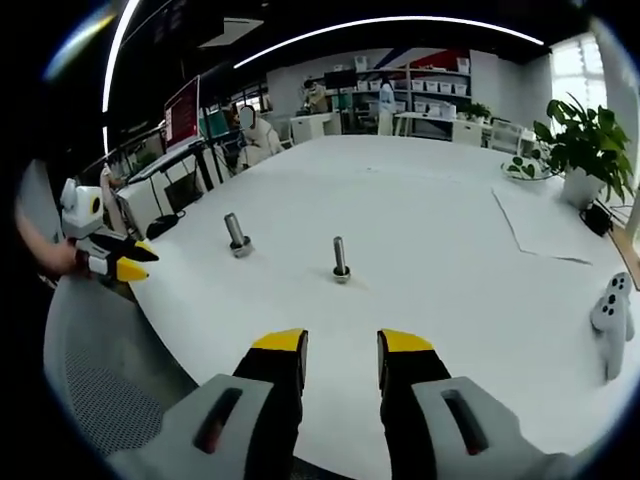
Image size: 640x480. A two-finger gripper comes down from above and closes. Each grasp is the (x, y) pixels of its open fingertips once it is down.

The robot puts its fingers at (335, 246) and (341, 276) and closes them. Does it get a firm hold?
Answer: Yes

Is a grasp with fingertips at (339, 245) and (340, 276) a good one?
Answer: Yes

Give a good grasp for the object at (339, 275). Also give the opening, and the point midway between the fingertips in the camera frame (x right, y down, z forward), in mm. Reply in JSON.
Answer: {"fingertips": [[323, 255], [358, 266]], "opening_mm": 46, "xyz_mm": [7, 24, 238]}

